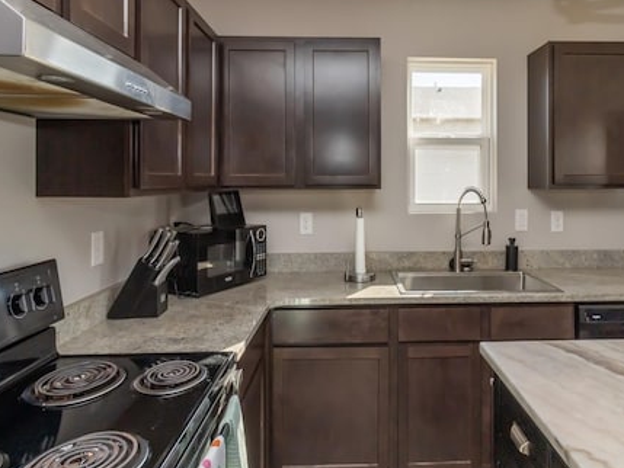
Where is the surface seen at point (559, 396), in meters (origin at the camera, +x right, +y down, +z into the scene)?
(0.58, 0.38, 1.04)

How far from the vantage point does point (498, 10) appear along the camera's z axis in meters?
2.55

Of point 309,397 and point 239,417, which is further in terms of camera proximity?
point 309,397

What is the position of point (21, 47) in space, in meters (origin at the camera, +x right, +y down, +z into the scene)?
(-0.45, -0.30, 0.75)

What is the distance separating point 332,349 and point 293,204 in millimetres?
952

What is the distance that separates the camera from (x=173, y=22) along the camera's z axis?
1821 mm

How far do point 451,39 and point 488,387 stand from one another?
1949 mm

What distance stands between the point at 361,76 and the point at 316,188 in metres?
0.63

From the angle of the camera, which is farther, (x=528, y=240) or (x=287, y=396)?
(x=528, y=240)

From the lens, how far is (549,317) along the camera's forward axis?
2049 mm

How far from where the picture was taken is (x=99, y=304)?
6.26ft

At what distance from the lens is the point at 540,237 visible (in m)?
2.66

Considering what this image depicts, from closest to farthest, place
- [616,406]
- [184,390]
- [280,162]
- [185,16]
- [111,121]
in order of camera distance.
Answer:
[616,406], [184,390], [111,121], [185,16], [280,162]

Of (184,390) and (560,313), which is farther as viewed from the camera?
(560,313)

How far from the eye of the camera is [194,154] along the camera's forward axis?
209cm

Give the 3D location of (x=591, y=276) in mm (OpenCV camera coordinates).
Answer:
(1542, 237, 2385)

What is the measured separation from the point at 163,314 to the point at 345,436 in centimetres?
100

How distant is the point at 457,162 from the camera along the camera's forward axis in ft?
8.98

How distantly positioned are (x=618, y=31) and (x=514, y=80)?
73cm

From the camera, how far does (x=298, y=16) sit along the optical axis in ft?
8.65

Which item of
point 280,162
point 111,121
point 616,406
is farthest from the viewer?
point 280,162

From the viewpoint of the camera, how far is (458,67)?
2663 millimetres

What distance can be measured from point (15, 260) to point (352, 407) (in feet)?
4.81
